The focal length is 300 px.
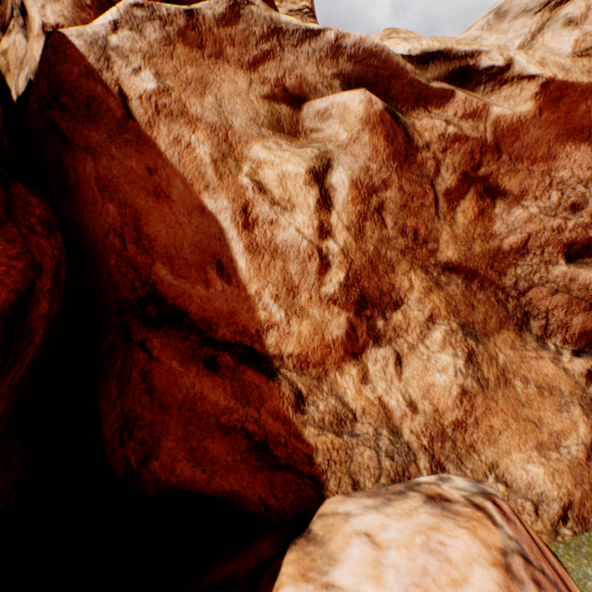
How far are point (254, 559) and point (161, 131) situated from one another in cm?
633

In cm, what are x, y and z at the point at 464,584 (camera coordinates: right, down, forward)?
(194, 332, 342)

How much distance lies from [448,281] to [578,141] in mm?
3638

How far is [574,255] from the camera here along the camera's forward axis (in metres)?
6.23

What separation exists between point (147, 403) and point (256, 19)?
680cm

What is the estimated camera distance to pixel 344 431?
5.17 metres

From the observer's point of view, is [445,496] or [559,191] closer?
[445,496]

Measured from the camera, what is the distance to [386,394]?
553cm

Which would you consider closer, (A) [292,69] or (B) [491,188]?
(A) [292,69]

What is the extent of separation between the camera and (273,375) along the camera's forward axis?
194 inches

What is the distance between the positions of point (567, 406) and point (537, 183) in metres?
4.77

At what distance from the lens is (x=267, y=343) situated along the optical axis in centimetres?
499

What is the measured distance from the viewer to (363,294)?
5.41 m

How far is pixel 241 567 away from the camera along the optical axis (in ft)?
12.0

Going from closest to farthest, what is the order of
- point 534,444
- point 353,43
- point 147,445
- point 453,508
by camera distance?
1. point 147,445
2. point 453,508
3. point 353,43
4. point 534,444

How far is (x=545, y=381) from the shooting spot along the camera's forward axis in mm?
6412

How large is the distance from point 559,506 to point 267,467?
578 cm

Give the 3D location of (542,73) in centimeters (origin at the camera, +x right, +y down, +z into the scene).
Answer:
(458, -413, 552)

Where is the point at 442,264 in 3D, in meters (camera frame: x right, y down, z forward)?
(2.98, -0.64, 6.06)

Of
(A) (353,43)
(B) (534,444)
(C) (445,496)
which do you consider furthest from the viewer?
(B) (534,444)

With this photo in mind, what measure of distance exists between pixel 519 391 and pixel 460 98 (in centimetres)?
599

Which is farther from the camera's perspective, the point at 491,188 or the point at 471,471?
the point at 491,188

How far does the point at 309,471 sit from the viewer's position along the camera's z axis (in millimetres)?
4821
